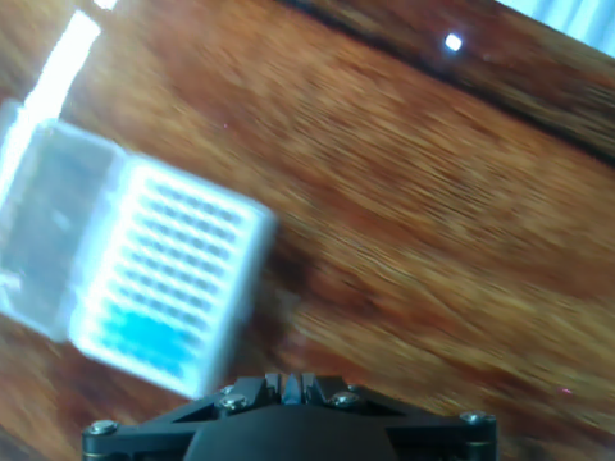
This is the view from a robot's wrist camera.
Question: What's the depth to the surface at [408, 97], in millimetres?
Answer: 385 mm.

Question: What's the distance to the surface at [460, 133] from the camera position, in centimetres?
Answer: 38.3 cm.

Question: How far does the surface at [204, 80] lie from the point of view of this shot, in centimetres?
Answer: 39.3 cm.

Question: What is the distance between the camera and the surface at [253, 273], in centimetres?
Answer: 39.1 cm.

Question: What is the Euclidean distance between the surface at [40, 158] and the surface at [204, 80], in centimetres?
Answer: 12.6 cm.

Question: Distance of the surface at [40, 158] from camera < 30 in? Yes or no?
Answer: Yes.

